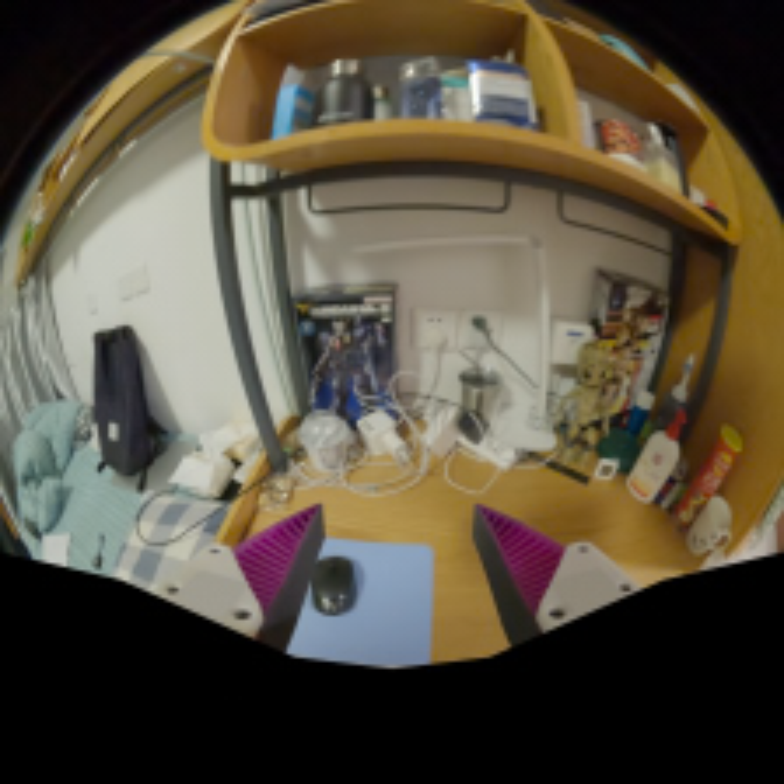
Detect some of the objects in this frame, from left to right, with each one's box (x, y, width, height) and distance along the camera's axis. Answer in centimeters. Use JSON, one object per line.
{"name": "blue mouse pad", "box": [287, 539, 147, 126], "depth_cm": 33.1}
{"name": "blue robot model box", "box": [294, 284, 102, 143], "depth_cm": 55.8}
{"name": "black computer mouse", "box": [312, 556, 45, 60], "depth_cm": 34.0}
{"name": "white power adapter", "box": [357, 410, 53, 56], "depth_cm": 58.9}
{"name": "white desk lamp", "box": [357, 234, 199, 218], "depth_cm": 62.3}
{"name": "white power adapter", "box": [424, 402, 38, 56], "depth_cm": 55.3}
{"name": "black computer mouse", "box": [458, 410, 28, 34], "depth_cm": 54.7}

